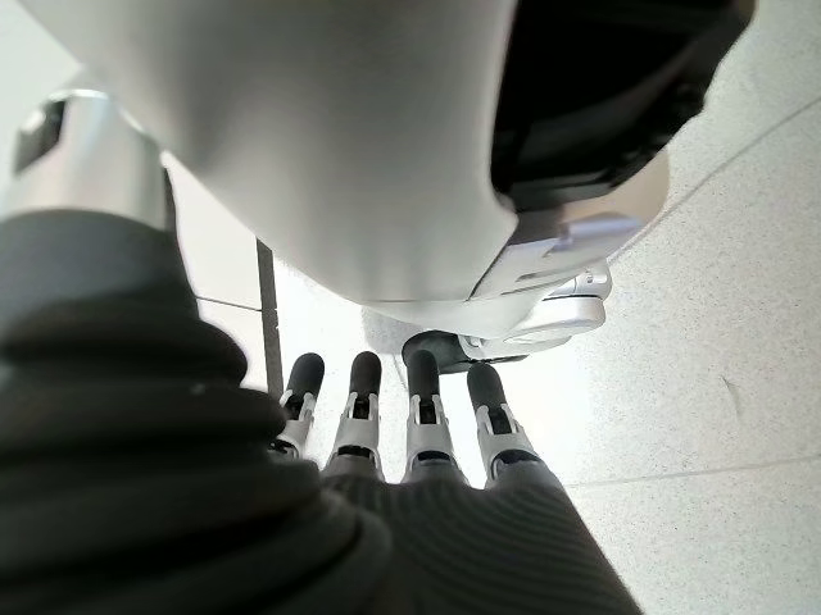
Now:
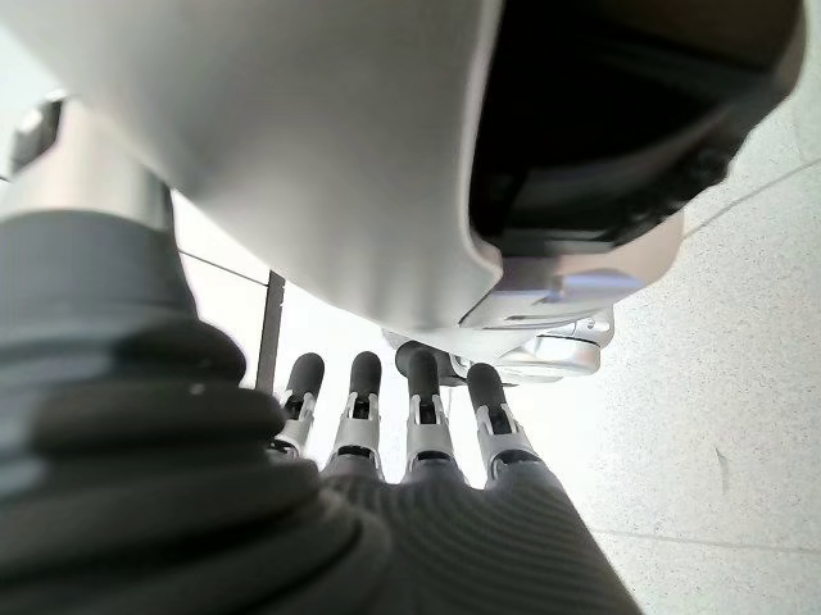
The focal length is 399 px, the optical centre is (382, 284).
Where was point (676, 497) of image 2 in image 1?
[696, 432]
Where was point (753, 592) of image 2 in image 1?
[786, 506]
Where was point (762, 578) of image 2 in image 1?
[792, 491]
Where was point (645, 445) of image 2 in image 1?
[657, 388]
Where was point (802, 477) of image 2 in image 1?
[807, 387]
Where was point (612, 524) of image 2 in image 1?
[642, 471]
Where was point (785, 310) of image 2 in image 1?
[758, 234]
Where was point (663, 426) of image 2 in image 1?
[670, 366]
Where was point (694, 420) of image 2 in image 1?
[697, 355]
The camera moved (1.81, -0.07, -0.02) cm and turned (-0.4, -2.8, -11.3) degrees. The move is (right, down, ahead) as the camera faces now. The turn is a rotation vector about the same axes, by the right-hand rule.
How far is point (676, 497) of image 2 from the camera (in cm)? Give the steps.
In image 1: (696, 432)
Lens distortion: too large to triangulate
Estimated depth ~ 50.3 cm
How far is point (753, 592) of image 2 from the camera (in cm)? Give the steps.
In image 1: (786, 506)
Lens distortion: too large to triangulate
Estimated depth ~ 47.0 cm
